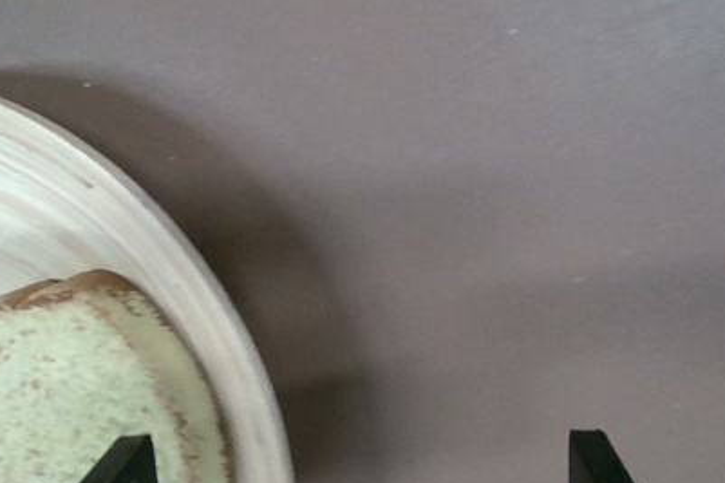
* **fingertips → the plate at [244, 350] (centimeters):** 8
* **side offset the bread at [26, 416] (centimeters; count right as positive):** -12
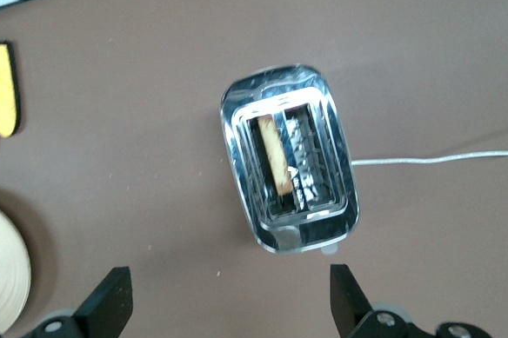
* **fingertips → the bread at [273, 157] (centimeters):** 30
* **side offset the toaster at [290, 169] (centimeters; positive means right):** +6
